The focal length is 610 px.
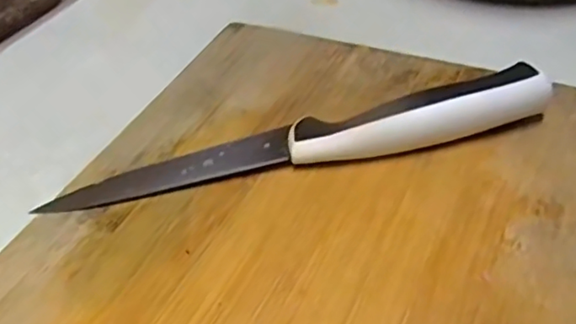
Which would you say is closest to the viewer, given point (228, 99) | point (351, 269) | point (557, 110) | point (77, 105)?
point (351, 269)

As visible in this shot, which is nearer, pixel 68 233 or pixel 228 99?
pixel 68 233

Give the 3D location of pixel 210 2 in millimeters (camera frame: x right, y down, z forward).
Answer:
(-52, -105, 401)

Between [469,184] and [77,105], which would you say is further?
[77,105]

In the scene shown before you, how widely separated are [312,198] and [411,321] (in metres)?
0.064

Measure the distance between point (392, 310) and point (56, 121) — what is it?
0.215 metres

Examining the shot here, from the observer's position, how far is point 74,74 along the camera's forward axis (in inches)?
14.11

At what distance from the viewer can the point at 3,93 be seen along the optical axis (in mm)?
353

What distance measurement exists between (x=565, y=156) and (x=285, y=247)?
0.412 ft

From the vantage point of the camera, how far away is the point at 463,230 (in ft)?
0.761

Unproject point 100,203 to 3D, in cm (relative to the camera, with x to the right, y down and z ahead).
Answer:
(-8.0, 1.8, 26.1)

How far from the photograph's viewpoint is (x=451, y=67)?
30.4cm

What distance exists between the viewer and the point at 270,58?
0.324 meters

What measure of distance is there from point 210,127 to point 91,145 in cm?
6.7

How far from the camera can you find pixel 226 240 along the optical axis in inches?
9.34

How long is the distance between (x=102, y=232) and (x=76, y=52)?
0.555 ft

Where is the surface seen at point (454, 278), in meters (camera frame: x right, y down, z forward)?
(0.060, 0.042, 0.217)

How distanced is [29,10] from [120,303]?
255 millimetres

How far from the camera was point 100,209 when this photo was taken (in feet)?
0.847

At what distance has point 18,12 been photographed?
1.280ft

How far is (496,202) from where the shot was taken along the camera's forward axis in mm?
241

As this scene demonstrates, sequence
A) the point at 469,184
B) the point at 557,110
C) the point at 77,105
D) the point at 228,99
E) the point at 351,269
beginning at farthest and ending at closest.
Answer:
the point at 77,105
the point at 228,99
the point at 557,110
the point at 469,184
the point at 351,269

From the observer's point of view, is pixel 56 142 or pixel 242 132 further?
pixel 56 142
